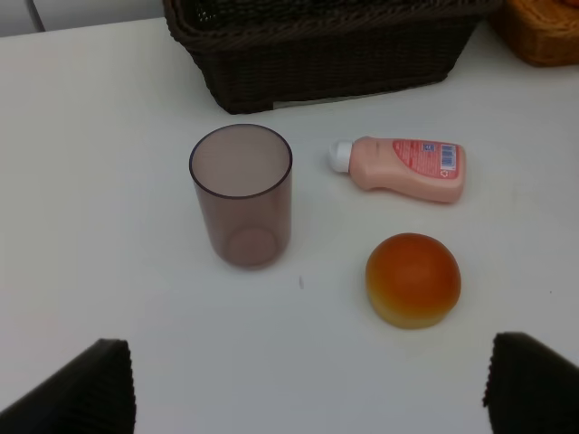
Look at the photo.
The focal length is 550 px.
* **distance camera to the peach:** 37.5 cm
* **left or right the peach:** Right
